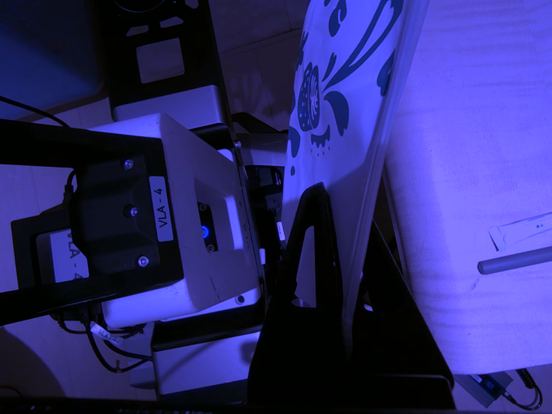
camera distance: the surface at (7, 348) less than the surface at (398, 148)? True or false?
False.

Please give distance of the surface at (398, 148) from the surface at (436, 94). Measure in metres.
0.053 metres.

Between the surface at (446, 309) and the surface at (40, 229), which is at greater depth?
The surface at (40, 229).

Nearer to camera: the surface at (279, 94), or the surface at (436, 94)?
The surface at (436, 94).

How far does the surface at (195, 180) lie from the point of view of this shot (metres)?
0.312 metres.

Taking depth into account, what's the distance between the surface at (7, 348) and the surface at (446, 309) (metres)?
1.422 metres.

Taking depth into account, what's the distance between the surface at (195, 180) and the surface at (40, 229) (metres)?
0.269 metres.

